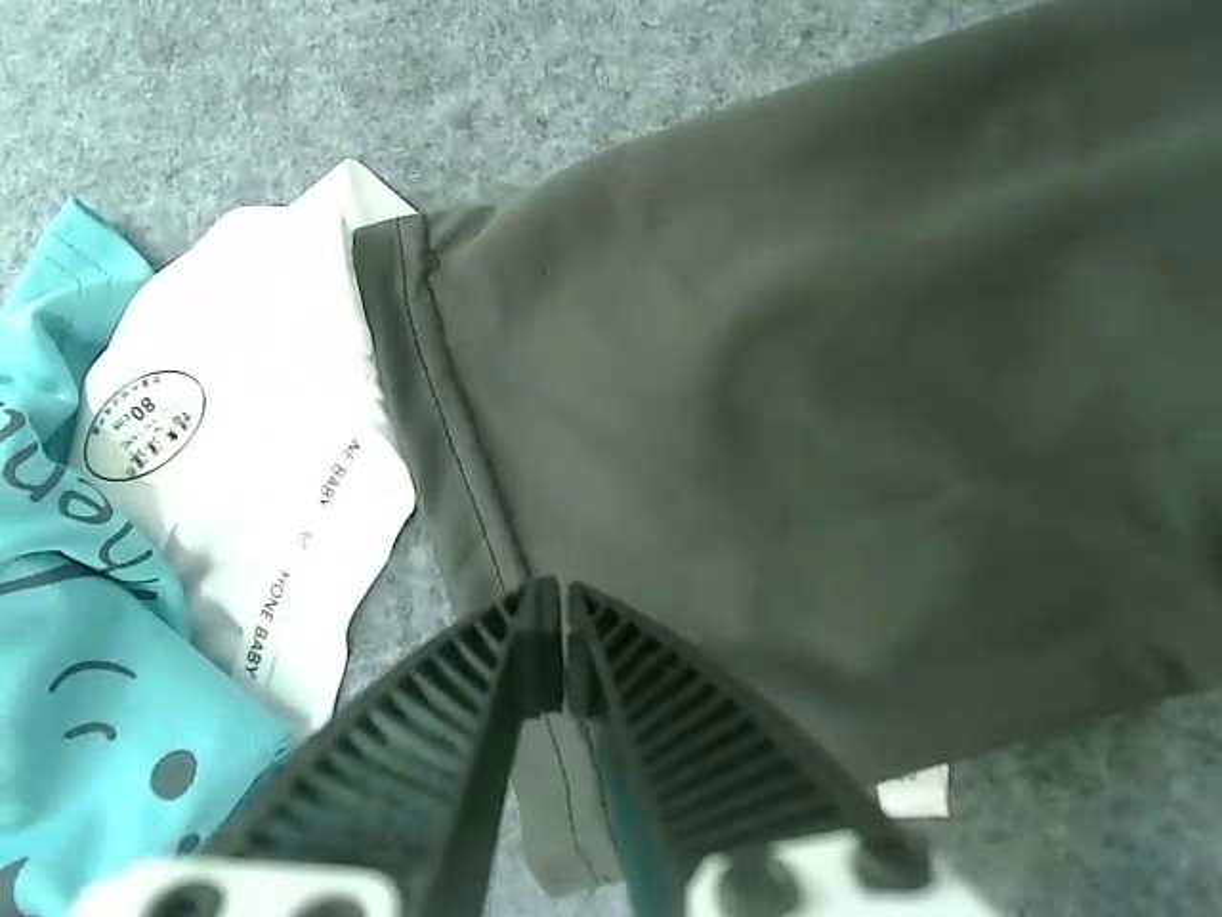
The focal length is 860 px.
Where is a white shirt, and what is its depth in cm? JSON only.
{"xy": [251, 461], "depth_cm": 21.9}
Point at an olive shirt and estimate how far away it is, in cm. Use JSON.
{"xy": [802, 383], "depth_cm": 20.7}
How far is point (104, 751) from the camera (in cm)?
19.1
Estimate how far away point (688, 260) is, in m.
0.21
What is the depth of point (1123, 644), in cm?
19.0
